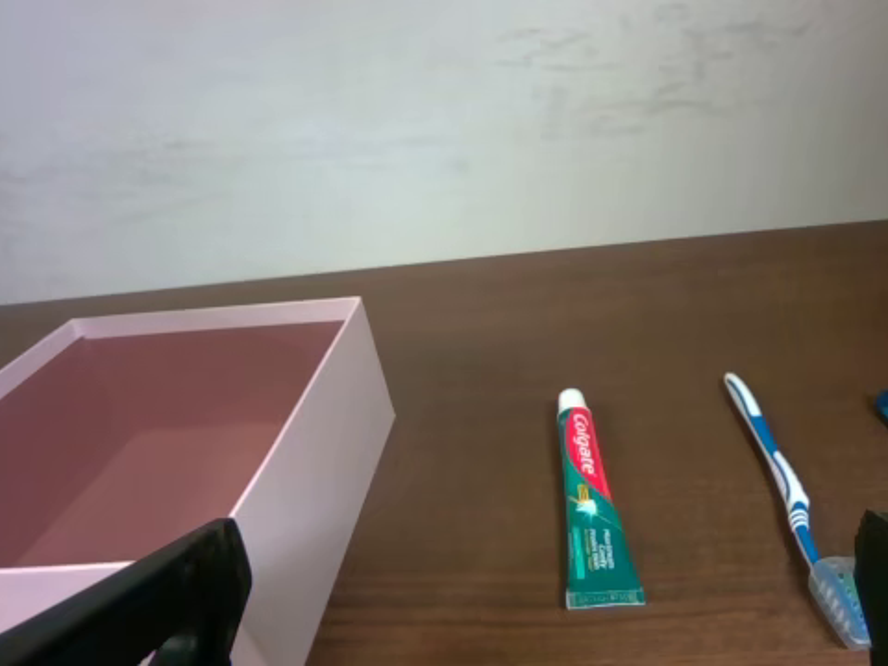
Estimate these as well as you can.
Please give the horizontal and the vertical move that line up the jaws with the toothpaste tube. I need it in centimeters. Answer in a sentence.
It needs 3.0cm to the right and 14.3cm down.
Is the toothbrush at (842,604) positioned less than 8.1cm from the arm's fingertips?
Yes.
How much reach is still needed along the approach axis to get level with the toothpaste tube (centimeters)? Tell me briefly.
Approximately 12.7cm.
